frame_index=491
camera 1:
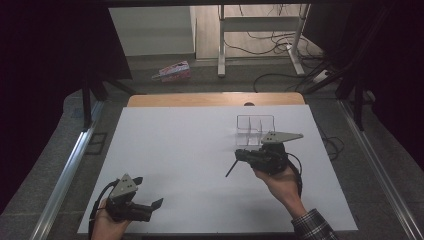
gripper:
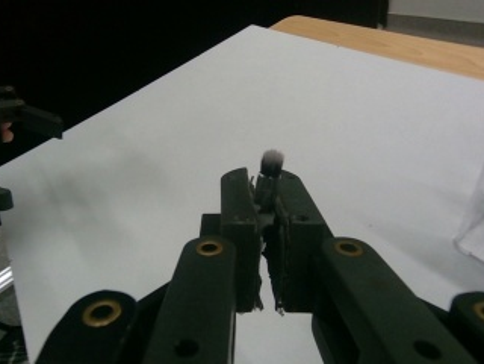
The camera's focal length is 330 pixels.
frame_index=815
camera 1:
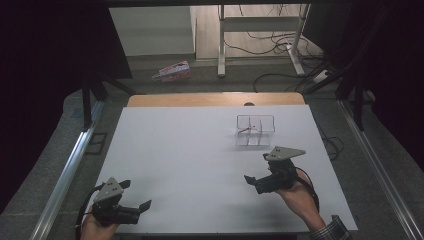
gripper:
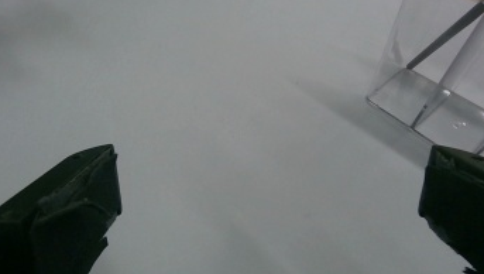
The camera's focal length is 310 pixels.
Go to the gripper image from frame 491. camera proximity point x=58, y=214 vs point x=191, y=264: point x=191, y=264
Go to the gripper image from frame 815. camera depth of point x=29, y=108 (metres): 0.26
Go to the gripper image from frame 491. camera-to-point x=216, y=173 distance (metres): 0.35
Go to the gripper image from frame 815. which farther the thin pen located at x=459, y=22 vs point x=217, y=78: point x=217, y=78
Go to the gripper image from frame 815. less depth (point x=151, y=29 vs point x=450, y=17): point x=450, y=17
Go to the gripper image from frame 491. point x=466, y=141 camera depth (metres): 0.31
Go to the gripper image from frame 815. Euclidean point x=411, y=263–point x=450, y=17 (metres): 0.14
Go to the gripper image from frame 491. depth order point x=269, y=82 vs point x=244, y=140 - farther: point x=269, y=82
